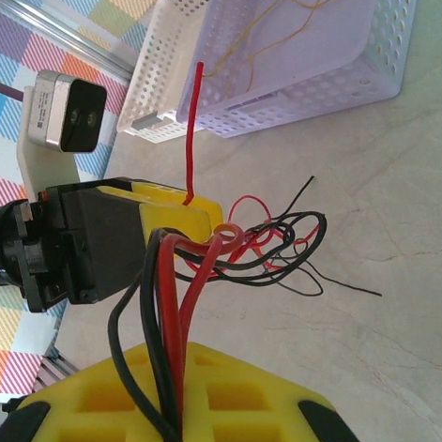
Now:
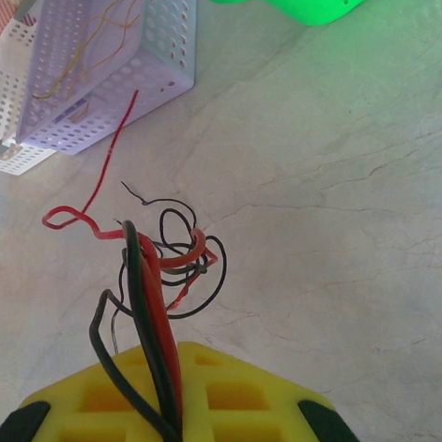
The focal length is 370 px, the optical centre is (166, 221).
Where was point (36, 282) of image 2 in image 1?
hidden
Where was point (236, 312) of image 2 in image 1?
[419, 360]
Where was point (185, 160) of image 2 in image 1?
[372, 176]
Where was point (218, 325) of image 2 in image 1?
[392, 364]
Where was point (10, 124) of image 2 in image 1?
[155, 91]
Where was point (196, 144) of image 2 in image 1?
[391, 162]
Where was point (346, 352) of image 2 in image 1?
out of view
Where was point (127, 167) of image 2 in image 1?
[292, 166]
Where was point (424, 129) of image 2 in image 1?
out of view
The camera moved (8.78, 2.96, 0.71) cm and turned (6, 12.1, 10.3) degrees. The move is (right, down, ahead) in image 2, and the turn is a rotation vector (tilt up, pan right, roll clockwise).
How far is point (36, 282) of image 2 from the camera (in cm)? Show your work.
Match in image 1: hidden, so can't triangulate
Estimated depth ≈ 53.0 cm
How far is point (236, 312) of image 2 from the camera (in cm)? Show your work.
Match in image 1: (419, 360)
Lens distortion: small
Corrected for the turn = (419, 360) rotated by (-6, -12.1, -10.3) degrees = (346, 349)
Parallax in x = 346 - 236 = 110 px
Pixels from centre = 346 - 166 = 180 px
Depth = (focal length × move right - pixels from centre × move ahead) / parallax = (370 × 8.78 - 180 × 0.71) / 110 = (3248.6 - 127.8) / 110 = 3120.8 / 110 = 28.4 cm
